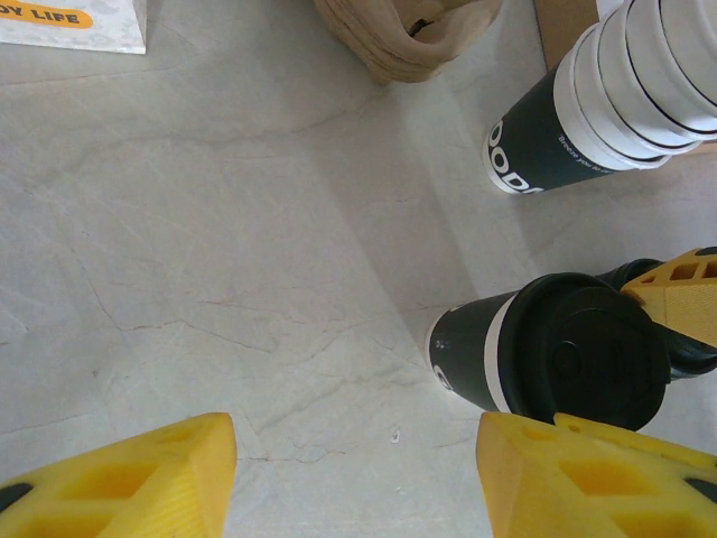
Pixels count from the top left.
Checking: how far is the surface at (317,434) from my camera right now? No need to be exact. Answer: About 11 in
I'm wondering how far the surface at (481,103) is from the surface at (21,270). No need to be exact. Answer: About 13 in
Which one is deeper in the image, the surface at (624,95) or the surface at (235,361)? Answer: The surface at (235,361)
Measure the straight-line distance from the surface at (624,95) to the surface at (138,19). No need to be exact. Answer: About 11 in
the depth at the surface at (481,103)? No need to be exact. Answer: About 14 in
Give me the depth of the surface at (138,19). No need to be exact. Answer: About 10 in
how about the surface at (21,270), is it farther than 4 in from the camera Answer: Yes
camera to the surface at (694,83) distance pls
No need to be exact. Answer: About 8 in
